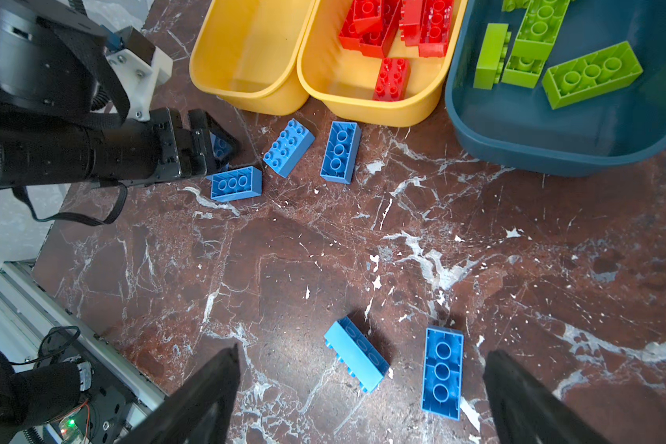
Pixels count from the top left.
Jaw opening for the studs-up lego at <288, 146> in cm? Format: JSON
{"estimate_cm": 3.8}

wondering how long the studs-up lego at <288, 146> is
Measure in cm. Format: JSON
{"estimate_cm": 6.2}

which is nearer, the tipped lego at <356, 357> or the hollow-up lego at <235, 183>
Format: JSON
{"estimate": "tipped lego"}

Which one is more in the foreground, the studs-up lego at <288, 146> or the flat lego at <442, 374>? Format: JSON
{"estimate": "flat lego"}

